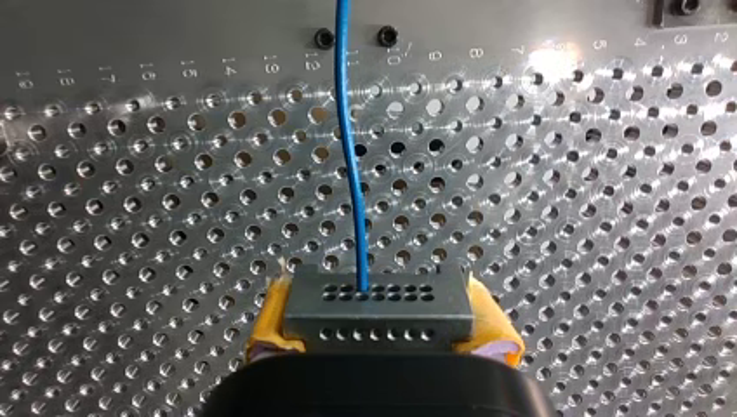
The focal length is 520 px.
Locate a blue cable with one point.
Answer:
(348, 157)

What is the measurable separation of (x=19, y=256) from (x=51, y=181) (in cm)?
4.8

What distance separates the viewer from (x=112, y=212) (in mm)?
277

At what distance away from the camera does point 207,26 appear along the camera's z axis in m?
0.250

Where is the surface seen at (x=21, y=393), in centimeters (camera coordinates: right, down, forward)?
(-20.8, 10.1, 31.1)

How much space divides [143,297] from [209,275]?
0.040m

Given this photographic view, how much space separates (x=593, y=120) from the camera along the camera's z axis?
268 millimetres

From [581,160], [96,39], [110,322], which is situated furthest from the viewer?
[110,322]

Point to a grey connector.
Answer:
(379, 304)

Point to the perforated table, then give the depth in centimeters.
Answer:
(564,190), 27.9 centimeters

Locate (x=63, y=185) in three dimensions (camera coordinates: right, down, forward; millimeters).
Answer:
(-159, -20, 272)

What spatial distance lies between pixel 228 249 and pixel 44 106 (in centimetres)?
11.3

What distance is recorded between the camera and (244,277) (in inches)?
11.40

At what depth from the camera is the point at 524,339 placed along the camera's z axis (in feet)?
1.007

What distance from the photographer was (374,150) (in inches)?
10.63

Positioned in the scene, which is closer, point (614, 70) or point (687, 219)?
point (614, 70)

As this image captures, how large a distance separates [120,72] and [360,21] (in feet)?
0.389

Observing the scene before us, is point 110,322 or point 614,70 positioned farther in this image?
point 110,322

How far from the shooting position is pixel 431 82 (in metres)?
0.260

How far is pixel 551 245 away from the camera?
29.2cm
